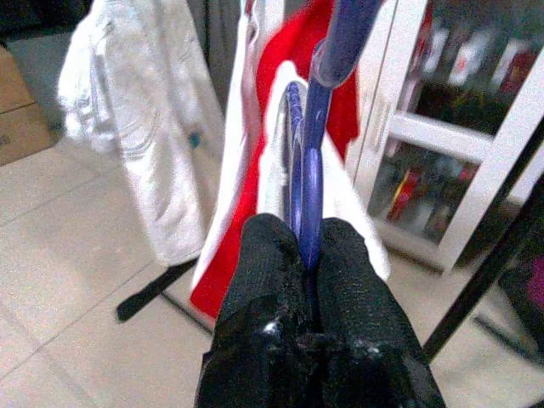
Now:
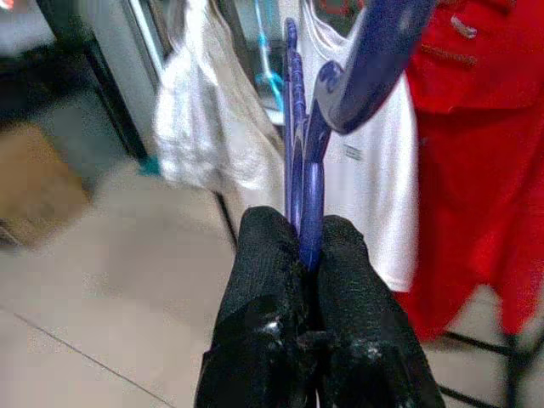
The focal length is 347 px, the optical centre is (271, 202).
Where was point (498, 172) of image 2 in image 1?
hidden
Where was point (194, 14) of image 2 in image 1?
out of view
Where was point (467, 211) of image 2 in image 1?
hidden
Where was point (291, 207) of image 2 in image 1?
on the gripper
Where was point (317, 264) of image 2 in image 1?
on the gripper
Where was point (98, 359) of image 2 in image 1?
out of view
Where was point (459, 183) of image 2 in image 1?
hidden
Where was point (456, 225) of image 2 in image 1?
hidden
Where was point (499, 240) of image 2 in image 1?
hidden
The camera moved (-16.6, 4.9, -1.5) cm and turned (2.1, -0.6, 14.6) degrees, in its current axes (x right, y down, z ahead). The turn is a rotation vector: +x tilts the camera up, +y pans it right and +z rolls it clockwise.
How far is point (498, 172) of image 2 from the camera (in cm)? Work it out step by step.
Match in image 1: hidden, so can't triangulate
Depth ≈ 35.9 cm
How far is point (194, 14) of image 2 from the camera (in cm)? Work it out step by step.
Match in image 1: out of view, so can't triangulate
Depth ≈ 47.5 cm
